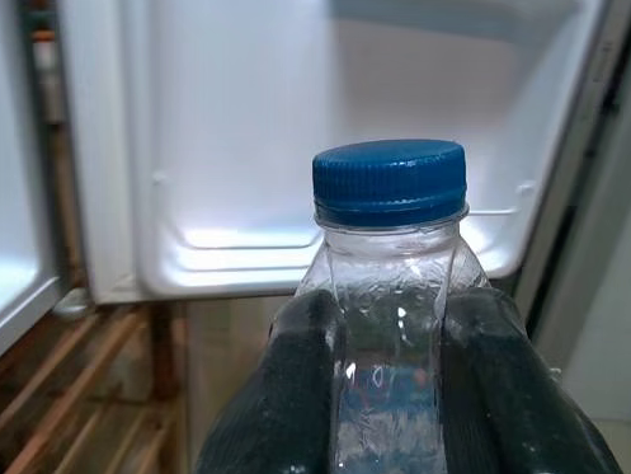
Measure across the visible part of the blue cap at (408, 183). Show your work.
Real size: about 2.7 cm
Endpoints: (314, 188), (466, 180)
Size in the image = sqrt((466 - 314)^2 + (188 - 180)^2) = 152 px
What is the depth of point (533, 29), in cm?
38.6
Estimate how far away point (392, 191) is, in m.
0.084
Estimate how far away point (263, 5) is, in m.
0.330
